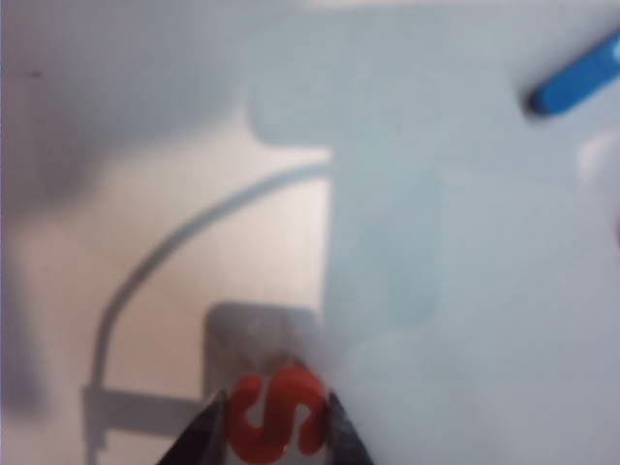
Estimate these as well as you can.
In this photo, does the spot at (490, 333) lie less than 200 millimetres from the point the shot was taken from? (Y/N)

Y

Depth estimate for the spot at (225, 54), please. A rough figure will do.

102 millimetres

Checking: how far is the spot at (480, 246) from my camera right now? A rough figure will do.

98 millimetres

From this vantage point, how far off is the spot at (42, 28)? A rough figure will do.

111 millimetres

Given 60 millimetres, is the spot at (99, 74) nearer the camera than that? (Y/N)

N

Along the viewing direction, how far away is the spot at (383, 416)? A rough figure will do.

110 millimetres

